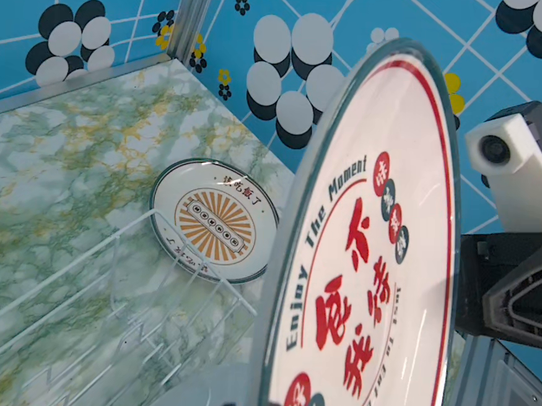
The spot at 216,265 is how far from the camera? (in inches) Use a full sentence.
The image puts the spot at 216,265 at a depth of 22.2 in.

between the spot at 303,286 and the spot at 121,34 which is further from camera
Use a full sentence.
Measured from the camera, the farther of the spot at 303,286 and the spot at 121,34 is the spot at 121,34.

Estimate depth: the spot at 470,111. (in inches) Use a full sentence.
From the viewpoint of this photo, the spot at 470,111 is 24.3 in away.

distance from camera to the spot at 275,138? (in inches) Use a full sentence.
In this image, the depth of the spot at 275,138 is roughly 32.2 in.

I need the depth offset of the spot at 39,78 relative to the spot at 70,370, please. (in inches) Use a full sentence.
Depth-wise, the spot at 39,78 exceeds the spot at 70,370 by 7.8 in.

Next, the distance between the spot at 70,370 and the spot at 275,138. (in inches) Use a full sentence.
The straight-line distance between the spot at 70,370 and the spot at 275,138 is 20.9 in.

